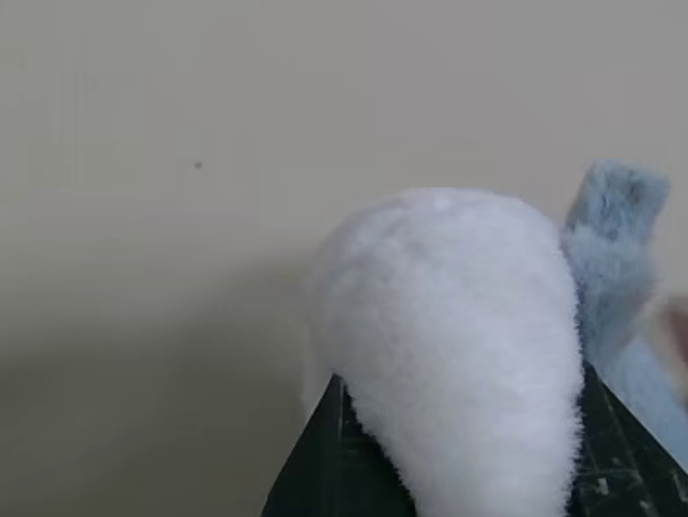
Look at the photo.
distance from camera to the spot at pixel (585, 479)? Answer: 6.2 cm
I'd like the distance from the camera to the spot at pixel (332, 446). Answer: 6.8 cm
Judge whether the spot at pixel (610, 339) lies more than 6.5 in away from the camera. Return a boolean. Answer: false
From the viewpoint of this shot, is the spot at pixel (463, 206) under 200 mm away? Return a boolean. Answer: true
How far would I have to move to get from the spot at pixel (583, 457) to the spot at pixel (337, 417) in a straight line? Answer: 2.4 cm
